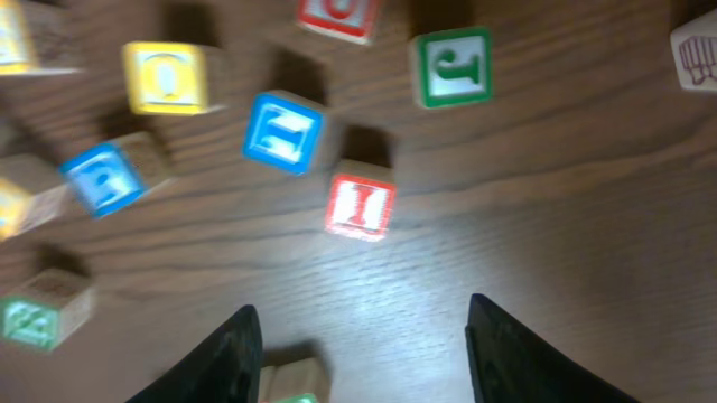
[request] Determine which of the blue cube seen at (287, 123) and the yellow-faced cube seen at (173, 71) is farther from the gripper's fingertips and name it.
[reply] The yellow-faced cube
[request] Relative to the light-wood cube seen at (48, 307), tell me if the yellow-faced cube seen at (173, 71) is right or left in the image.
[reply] Right
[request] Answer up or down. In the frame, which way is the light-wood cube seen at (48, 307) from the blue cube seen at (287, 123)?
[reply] Down
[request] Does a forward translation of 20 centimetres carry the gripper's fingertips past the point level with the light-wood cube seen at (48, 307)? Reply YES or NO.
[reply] YES
